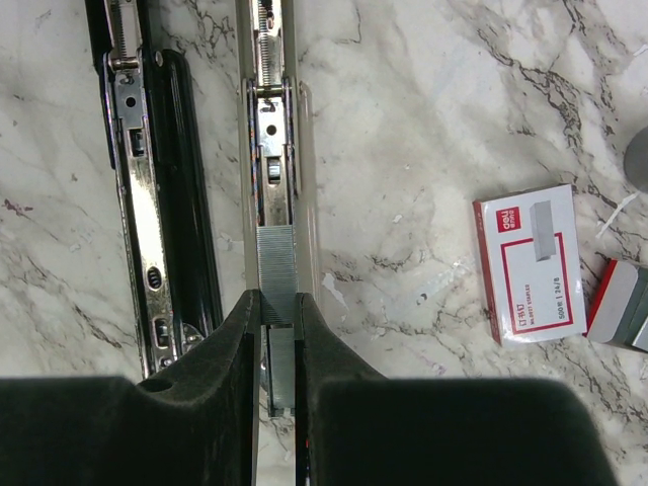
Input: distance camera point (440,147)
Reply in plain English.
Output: Relative to the camera, point (440,147) sits at a depth of 20.0 cm.
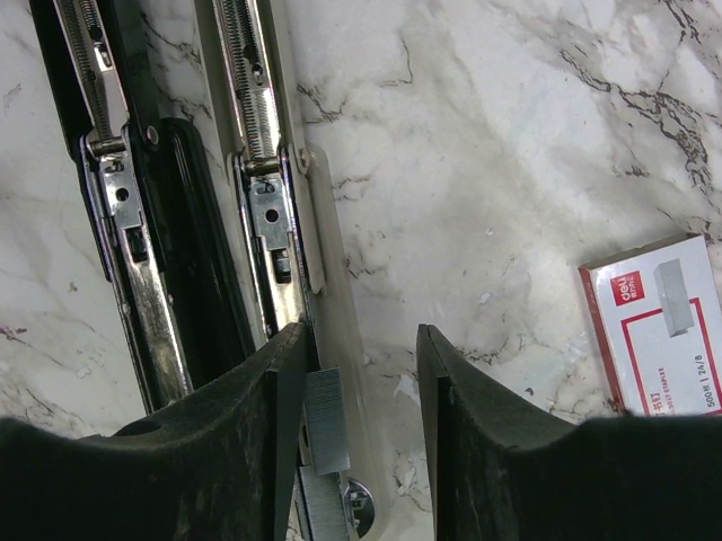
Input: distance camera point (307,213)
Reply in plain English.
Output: Relative to the camera, point (307,213) sits at a depth of 15.6 cm.
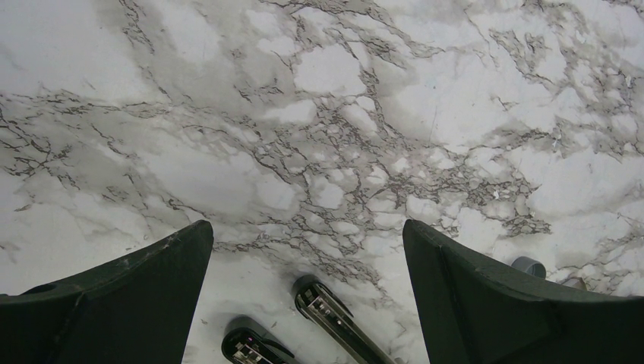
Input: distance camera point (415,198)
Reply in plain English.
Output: Relative to the camera, point (415,198) sits at a depth of 29.6 cm.
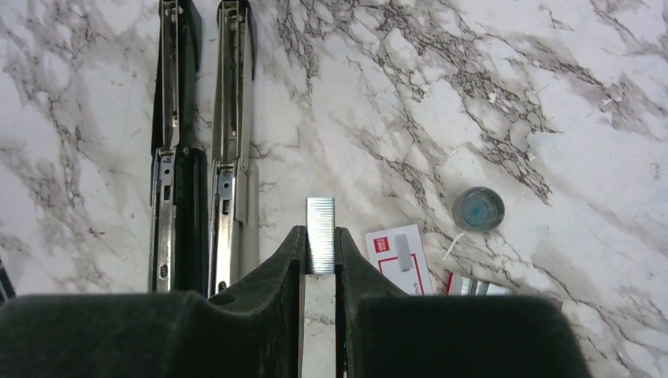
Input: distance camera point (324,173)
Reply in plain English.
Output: Relative to the camera, point (324,173) sits at a depth of 26.8 cm.
